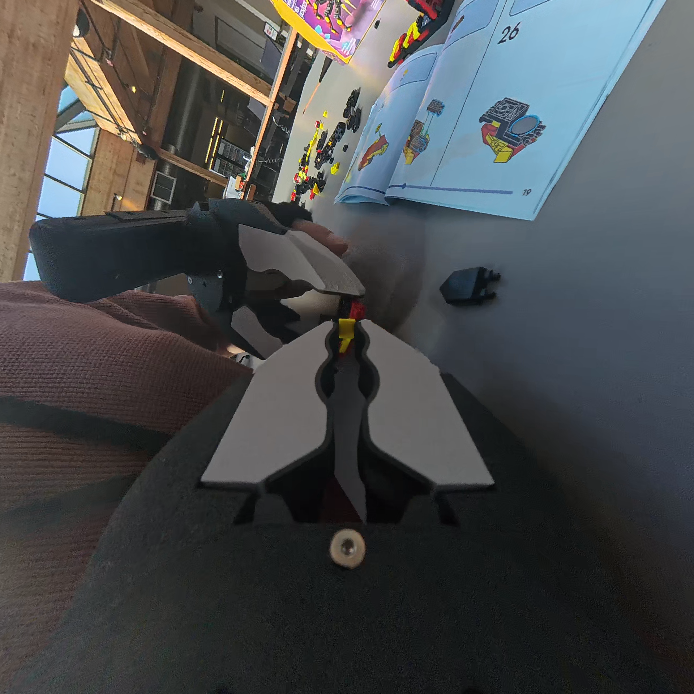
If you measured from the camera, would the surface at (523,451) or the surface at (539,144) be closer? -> surface at (523,451)
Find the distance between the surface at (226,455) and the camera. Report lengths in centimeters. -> 6.8
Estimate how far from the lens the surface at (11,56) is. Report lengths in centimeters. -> 304.6
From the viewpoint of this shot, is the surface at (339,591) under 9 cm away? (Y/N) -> Y
